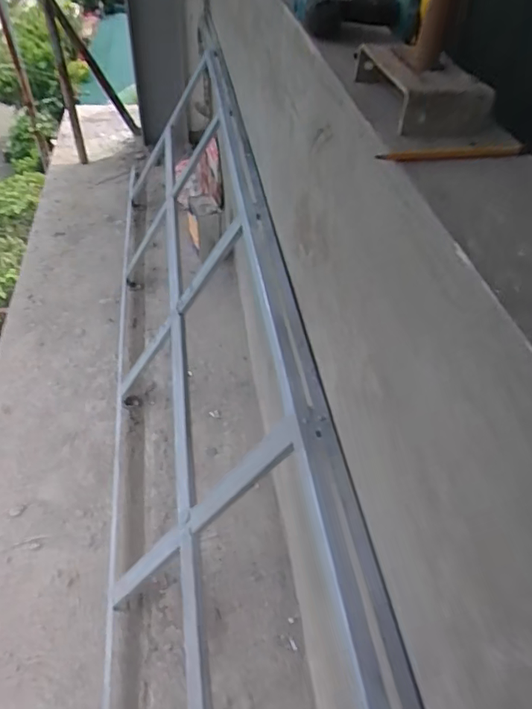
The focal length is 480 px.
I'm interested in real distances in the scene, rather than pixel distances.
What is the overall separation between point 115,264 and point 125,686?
1.408 metres

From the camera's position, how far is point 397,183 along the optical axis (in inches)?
18.02

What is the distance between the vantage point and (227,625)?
1122mm

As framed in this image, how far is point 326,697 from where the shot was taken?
104.1cm

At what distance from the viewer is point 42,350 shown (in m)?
1.700

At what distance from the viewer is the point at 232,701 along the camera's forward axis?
3.410ft

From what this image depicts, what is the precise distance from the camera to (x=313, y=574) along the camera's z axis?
1.205 metres

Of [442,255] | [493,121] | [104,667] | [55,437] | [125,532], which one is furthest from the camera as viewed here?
[55,437]

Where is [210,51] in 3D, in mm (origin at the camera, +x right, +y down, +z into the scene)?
(-188, -1027, 1643)

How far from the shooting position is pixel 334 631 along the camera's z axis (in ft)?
3.687

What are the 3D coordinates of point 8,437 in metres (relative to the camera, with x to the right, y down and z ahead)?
(-0.775, 0.250, 1.459)

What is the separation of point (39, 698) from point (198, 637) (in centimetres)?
53.3

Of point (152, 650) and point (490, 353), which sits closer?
point (490, 353)

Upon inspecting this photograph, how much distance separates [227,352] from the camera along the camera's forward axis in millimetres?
1659

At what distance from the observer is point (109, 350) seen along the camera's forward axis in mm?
1653

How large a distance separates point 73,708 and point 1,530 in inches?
18.61

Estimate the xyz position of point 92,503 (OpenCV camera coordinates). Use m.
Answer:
(-0.473, 0.404, 1.316)

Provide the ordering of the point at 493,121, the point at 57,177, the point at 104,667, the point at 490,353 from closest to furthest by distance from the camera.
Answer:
1. the point at 490,353
2. the point at 493,121
3. the point at 104,667
4. the point at 57,177

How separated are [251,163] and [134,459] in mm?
894

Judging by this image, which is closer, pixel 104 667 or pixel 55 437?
pixel 104 667

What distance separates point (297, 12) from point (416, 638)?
0.825 metres

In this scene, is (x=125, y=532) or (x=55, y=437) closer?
(x=125, y=532)

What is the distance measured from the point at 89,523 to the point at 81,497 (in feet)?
0.274
